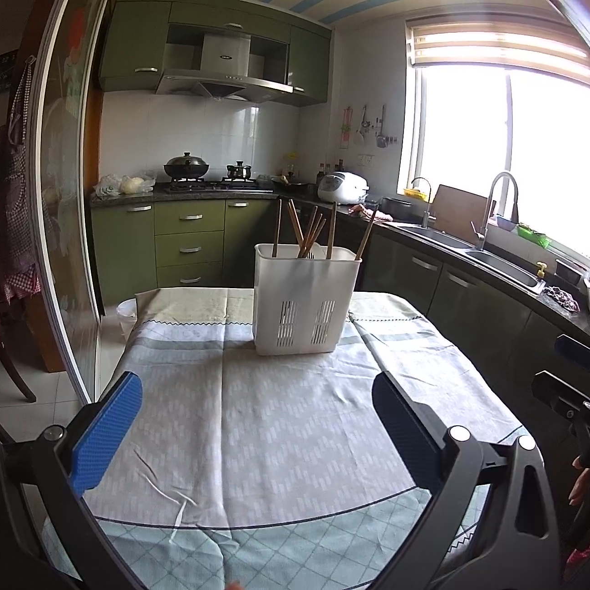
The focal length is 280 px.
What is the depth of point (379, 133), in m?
1.562
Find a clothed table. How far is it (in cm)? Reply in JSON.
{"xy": [259, 431], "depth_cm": 28.9}
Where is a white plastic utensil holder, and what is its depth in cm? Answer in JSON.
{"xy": [307, 300], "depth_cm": 37.5}
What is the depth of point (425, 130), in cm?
133.7
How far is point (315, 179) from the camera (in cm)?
210.6
